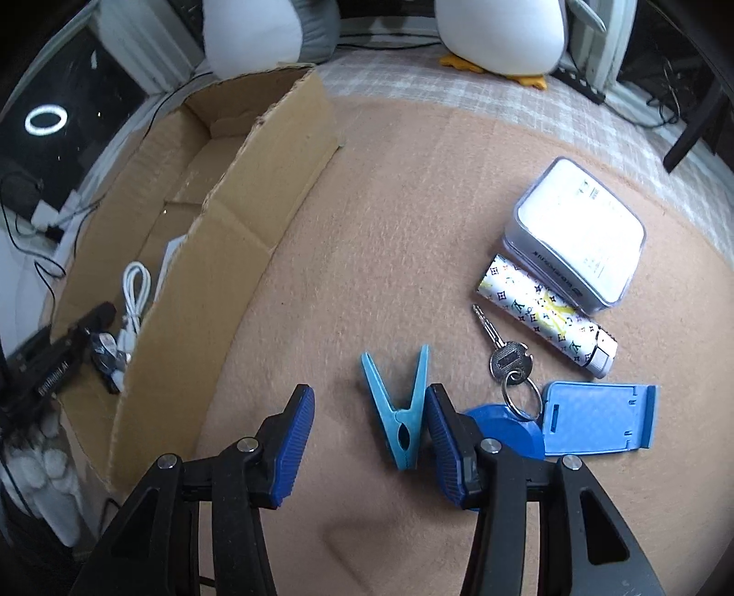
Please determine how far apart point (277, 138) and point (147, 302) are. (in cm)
About 15.6 cm, straight-line.
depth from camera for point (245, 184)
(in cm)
Close to 10.7 cm.
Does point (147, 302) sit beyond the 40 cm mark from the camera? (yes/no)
No
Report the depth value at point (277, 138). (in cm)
11.2 cm from the camera.
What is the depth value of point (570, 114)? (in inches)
5.9 in, roughly.
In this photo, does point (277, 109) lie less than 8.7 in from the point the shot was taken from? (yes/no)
Yes
